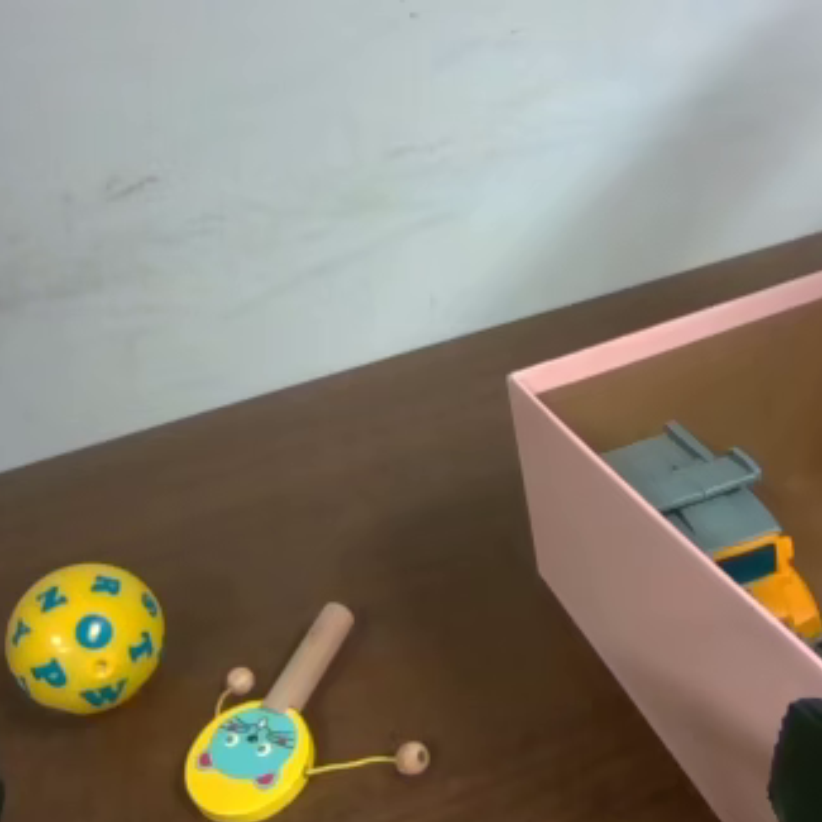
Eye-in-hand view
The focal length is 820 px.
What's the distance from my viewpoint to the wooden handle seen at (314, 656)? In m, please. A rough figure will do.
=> about 0.35 meters
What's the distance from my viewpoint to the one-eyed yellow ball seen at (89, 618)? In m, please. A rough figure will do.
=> about 0.33 meters
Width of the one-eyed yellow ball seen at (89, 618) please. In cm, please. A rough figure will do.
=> about 6 centimeters
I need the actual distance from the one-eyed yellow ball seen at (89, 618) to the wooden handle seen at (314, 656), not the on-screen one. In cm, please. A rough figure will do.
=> about 9 centimeters
